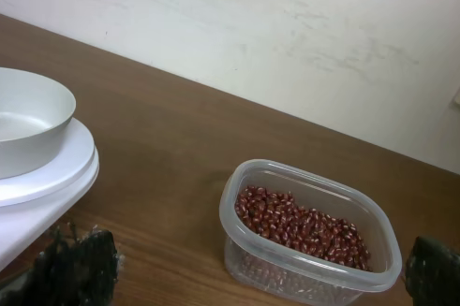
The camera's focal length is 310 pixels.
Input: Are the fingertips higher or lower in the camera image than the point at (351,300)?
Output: Higher.
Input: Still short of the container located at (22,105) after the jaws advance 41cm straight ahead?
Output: Nope.
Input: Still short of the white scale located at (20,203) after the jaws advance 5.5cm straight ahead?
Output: Yep.
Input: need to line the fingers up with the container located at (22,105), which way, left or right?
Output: Left.
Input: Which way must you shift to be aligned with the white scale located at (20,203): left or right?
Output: Left.
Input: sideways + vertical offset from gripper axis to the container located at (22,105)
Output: 24.0cm left, 2.3cm down.
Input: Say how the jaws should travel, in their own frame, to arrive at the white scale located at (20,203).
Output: 19.5cm left, 7.5cm down, 12.1cm forward.
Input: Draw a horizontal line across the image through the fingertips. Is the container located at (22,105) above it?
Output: Yep.
